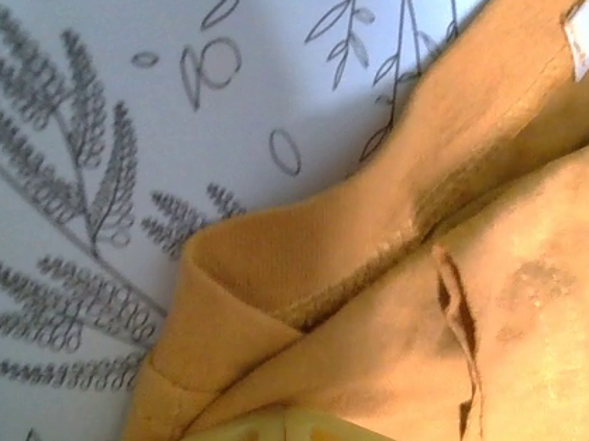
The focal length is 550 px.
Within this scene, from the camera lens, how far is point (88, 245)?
0.07 metres

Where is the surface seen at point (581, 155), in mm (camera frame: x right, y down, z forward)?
(53, -12, 103)

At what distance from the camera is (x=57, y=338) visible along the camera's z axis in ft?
0.23

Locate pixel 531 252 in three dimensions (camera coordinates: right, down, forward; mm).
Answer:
(45, 6, 105)

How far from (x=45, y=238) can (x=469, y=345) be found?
7.9 cm

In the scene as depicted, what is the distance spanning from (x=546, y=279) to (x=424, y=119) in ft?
0.14

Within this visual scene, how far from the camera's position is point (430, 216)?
0.10m

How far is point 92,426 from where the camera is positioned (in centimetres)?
7.6

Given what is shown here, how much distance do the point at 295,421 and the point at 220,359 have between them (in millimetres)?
15

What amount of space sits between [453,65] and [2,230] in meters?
0.07

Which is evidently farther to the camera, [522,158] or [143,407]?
[522,158]

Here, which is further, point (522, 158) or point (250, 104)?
point (522, 158)

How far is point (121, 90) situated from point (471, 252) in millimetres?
65

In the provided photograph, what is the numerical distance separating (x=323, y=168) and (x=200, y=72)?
25 millimetres

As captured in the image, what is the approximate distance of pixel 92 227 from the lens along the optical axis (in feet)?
0.22

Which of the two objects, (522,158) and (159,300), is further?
(522,158)

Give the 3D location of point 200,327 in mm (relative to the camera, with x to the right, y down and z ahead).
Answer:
(-14, 15, 79)

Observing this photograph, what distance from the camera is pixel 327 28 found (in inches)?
3.07

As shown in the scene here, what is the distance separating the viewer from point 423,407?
0.11 m

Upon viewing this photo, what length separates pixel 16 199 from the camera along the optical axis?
6.2cm

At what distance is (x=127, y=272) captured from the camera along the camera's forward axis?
7.2cm
